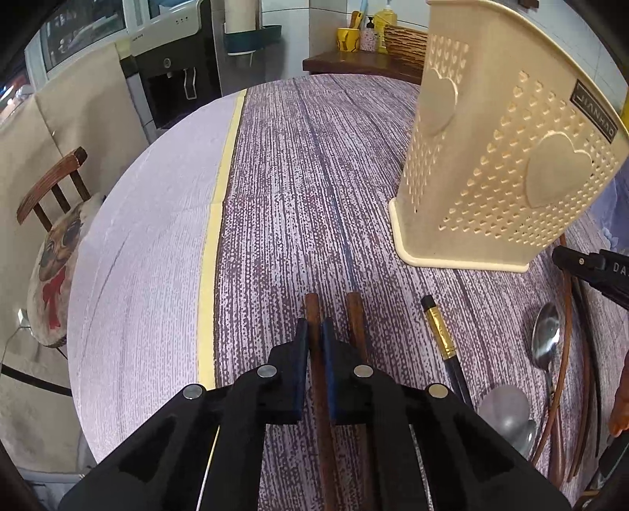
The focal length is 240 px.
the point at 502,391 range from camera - 104 mm
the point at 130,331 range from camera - 122 mm
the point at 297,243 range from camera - 159 mm
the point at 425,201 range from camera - 114 mm
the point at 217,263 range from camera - 150 mm
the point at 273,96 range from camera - 300 mm
